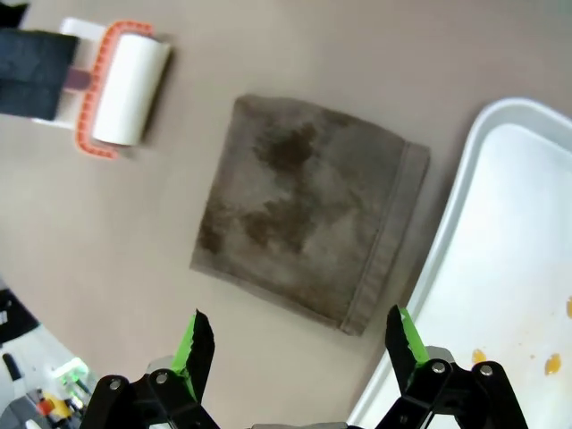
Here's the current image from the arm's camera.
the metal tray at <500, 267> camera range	220 millimeters
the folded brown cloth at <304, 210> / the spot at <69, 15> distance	474 millimeters
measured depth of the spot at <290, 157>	257 millimeters
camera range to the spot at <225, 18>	275 millimeters
